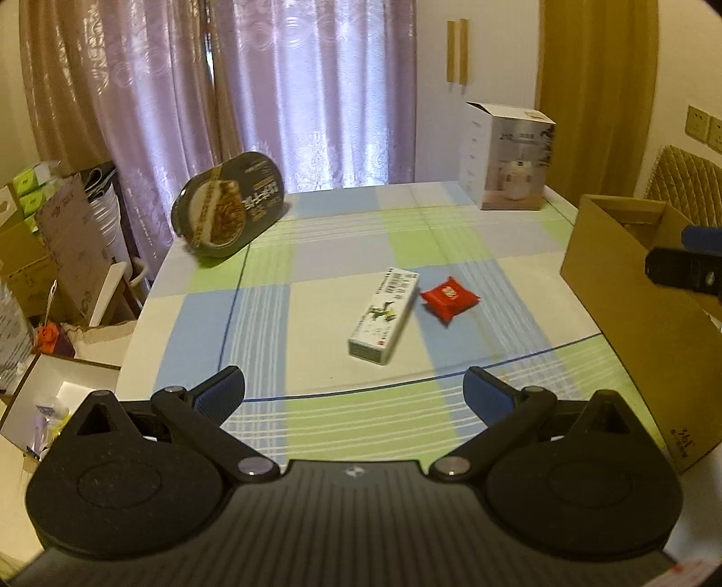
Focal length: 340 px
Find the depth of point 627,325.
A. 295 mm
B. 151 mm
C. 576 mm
A
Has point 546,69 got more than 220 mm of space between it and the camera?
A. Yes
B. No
A
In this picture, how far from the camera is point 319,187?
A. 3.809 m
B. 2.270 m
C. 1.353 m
C
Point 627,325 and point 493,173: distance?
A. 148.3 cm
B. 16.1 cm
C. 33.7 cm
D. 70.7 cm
C
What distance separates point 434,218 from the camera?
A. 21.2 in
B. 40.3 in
A
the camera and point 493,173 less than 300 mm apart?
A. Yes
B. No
B
